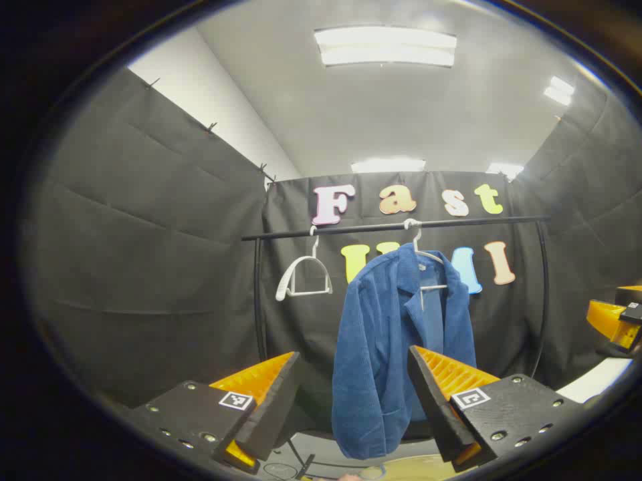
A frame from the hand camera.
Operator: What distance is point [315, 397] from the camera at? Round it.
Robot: 67 cm
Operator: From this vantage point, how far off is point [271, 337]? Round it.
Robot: 80 cm
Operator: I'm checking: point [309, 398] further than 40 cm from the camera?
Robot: yes
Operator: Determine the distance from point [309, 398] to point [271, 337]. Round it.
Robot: 36 cm
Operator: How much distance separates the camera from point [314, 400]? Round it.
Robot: 67 cm
